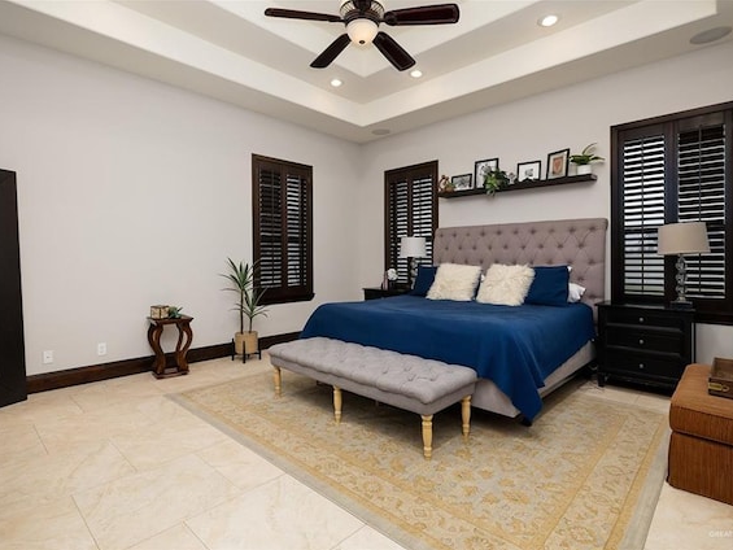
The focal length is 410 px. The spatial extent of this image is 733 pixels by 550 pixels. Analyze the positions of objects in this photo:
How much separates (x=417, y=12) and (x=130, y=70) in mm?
3006

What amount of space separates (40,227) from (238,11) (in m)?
2.57

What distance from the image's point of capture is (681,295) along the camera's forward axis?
3441 millimetres

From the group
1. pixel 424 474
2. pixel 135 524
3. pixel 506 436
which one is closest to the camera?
pixel 135 524

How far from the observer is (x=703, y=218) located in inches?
142

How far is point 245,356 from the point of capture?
15.7ft

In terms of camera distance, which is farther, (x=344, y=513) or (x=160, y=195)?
(x=160, y=195)

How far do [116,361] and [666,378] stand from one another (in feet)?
16.5

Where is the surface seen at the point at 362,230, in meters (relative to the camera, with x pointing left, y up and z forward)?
(0.06, 0.72, 6.60)

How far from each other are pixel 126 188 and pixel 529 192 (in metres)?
4.33

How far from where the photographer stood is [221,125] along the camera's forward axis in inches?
191

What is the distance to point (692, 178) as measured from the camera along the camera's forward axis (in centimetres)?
365

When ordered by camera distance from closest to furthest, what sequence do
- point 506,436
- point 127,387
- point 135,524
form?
point 135,524, point 506,436, point 127,387

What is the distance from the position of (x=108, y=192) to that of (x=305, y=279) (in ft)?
8.69

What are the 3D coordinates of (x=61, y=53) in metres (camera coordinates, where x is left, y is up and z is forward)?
(2.73, 1.98, 3.66)

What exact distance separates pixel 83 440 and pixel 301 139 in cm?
436

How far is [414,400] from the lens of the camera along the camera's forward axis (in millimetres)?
2381

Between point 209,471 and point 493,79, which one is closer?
point 209,471

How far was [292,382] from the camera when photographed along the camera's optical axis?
3.92m

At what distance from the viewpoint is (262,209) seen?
5.32 m

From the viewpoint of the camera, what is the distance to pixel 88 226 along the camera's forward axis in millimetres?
3863

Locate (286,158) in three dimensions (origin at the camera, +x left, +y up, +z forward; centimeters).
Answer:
(109, 158, 554)

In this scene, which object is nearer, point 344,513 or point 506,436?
point 344,513
